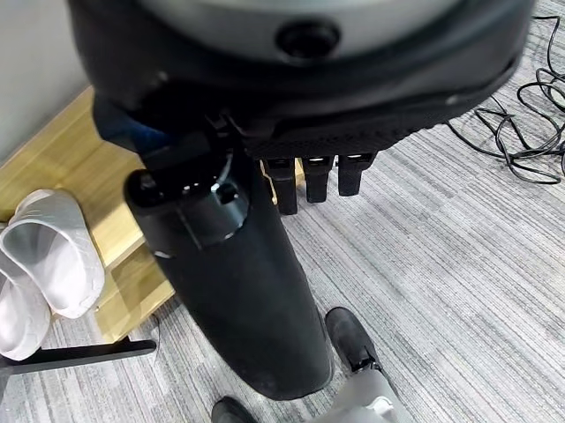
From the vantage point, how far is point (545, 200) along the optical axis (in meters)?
0.502

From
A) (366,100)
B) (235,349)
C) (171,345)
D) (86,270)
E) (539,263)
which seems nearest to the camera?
(366,100)

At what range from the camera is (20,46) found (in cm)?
32.8

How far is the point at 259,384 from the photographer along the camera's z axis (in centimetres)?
8.1

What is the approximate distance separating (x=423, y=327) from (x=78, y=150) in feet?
2.250

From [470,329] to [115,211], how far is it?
62.7 cm

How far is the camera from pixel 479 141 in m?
0.565

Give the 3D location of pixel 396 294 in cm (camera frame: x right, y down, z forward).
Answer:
(22.7, 14.7, 52.5)

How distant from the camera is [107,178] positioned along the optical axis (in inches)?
16.49

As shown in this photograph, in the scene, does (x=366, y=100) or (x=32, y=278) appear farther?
(x=32, y=278)

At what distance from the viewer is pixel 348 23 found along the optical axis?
38 millimetres

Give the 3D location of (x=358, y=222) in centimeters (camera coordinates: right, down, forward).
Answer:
(17.0, 0.5, 58.1)

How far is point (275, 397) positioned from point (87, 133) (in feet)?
1.694

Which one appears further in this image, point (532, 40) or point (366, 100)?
point (532, 40)

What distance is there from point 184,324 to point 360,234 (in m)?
0.440

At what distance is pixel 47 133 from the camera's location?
0.412m

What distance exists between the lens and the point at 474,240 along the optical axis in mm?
519

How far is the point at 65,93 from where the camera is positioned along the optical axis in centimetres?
39.5

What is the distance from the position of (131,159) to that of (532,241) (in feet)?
2.359

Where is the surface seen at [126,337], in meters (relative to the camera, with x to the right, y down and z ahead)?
(-0.322, 0.244, 0.557)

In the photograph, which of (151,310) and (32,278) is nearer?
(32,278)

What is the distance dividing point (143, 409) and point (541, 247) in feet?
2.808

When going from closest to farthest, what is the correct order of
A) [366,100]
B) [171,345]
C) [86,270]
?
1. [366,100]
2. [86,270]
3. [171,345]
